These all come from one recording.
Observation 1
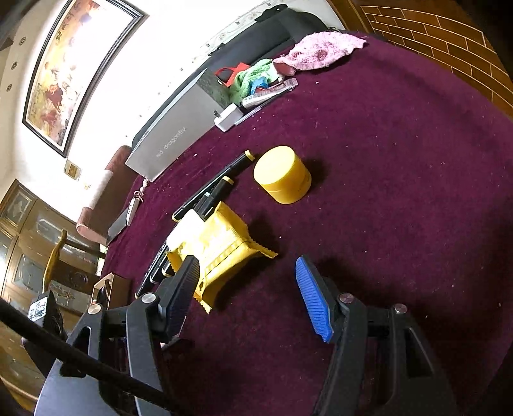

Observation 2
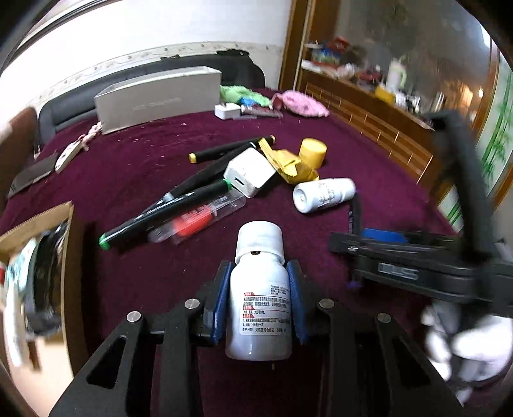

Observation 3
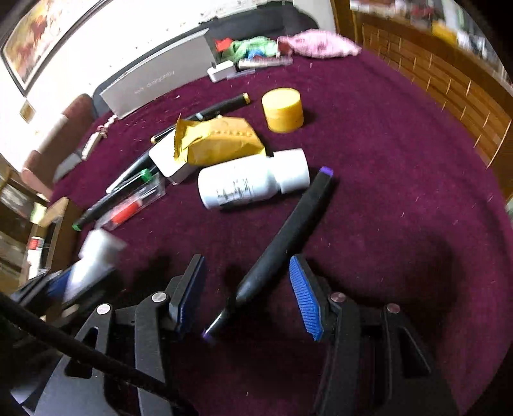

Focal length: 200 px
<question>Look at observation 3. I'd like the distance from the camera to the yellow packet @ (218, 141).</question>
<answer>Maybe 15.0cm.</answer>
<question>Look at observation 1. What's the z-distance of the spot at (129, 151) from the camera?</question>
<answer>About 160.4cm.</answer>
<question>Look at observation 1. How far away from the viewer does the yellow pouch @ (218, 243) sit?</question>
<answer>Somewhere near 14.3cm.</answer>
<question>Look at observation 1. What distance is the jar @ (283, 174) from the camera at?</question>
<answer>About 13.8cm.</answer>
